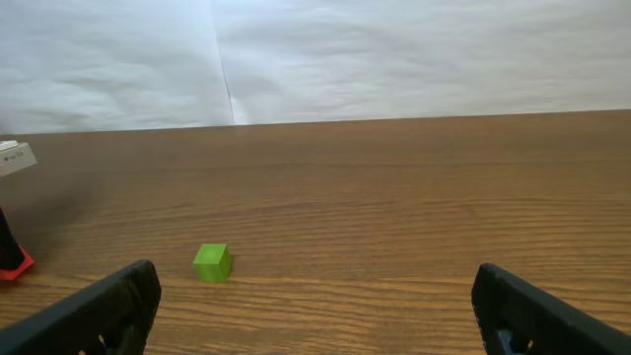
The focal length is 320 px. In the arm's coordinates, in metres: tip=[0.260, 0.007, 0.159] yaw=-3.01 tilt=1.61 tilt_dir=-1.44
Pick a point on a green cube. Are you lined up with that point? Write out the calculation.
Green cube: at (213, 259)
Where the gripper would land, going straight down: below the picture
Offset right in the picture ~ -0.121 m
Offset up in the picture ~ 0.148 m
Picture right, in the arm's axes = (cos(yaw), sin(yaw)) = (cos(-3.01), sin(-3.01)) = (-0.991, -0.131)
Picture up, in the arm's axes = (-sin(yaw), cos(yaw)) = (0.131, -0.991)
Move = offset right * picture right + offset up * picture up = -0.121 * (-0.991, -0.131) + 0.148 * (0.131, -0.991) = (0.139, -0.131) m
New position = tip + move = (0.260, 0.007) + (0.139, -0.131) = (0.399, -0.124) m
Length of the move = sqrt(0.139**2 + (-0.131)**2) = 0.191 m
Lined up (within 0.02 m)? 0.191 >= 0.02, so no
